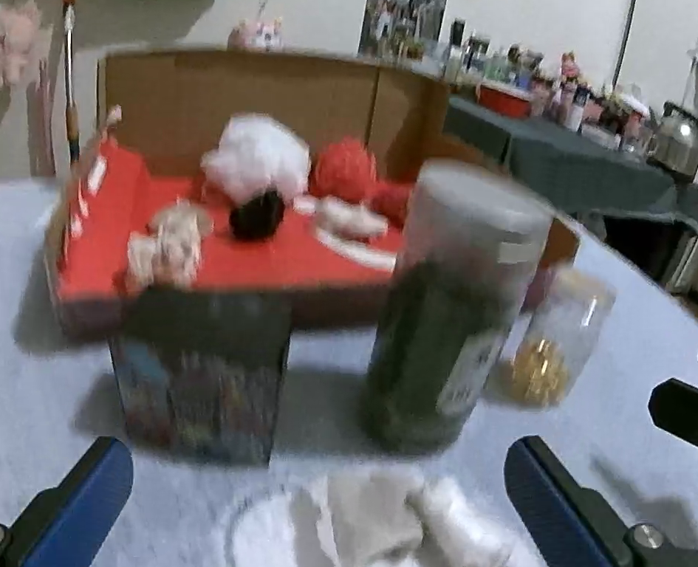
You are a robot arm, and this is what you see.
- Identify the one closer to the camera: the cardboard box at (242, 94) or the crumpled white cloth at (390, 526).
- the crumpled white cloth
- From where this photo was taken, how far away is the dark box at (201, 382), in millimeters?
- 159 mm
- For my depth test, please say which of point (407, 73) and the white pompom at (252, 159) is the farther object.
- point (407, 73)
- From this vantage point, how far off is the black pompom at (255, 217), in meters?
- 0.333 m
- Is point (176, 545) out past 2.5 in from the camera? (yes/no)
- yes
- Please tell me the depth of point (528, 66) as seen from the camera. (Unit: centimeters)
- 142.7 cm
